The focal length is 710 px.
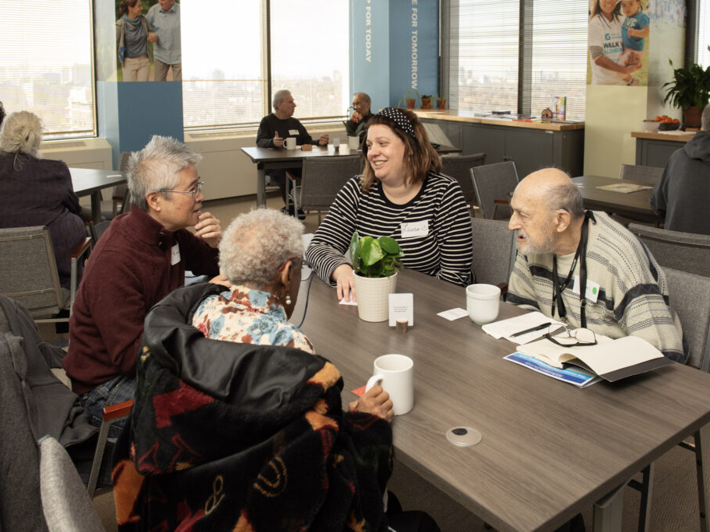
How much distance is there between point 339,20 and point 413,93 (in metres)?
1.42

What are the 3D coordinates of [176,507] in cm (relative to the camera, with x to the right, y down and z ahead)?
(-33, 45, 131)

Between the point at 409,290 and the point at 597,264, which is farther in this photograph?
the point at 409,290

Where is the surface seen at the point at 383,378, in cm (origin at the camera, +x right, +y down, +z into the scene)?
(6, 25, 156)

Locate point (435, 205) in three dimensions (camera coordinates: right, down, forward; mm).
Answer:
(326, -244, 2853)

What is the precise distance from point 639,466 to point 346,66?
8.81 m

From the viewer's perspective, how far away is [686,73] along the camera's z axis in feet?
21.9

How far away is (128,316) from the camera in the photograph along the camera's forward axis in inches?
78.3

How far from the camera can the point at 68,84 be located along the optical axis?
25.0 ft

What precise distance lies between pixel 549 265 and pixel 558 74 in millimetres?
6802

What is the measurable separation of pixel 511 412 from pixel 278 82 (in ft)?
26.4

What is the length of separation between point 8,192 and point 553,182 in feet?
9.67

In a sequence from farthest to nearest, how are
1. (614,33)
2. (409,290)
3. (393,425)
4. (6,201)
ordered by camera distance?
1. (614,33)
2. (6,201)
3. (409,290)
4. (393,425)

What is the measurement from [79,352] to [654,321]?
5.34ft

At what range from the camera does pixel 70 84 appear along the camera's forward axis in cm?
763

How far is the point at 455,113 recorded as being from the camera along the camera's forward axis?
933 centimetres

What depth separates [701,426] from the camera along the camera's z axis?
1.56 metres

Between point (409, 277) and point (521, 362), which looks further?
point (409, 277)

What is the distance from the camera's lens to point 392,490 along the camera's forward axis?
2672 millimetres

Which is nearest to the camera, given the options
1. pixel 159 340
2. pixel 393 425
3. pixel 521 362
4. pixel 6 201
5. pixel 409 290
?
pixel 159 340

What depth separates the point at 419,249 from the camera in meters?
2.85

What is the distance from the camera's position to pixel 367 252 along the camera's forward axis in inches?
82.9
